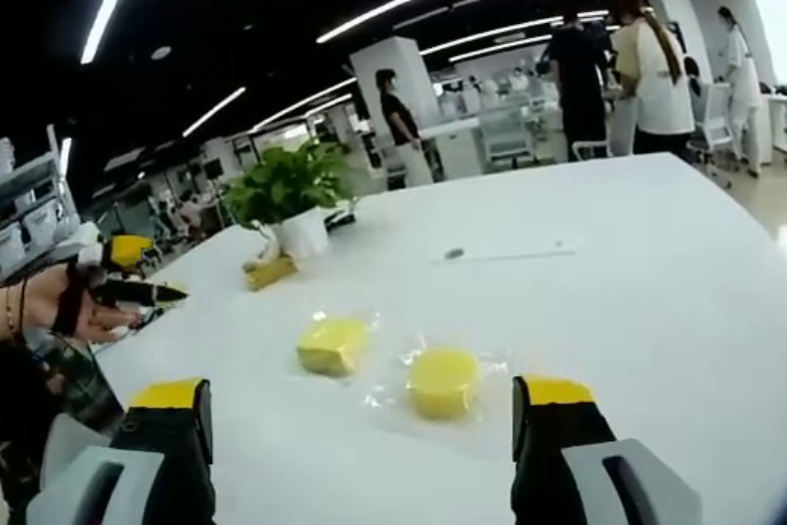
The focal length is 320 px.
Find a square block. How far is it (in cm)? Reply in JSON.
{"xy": [332, 343], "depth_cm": 42.6}
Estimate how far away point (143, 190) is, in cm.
505.9
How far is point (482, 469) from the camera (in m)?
0.221
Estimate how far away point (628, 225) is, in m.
0.462
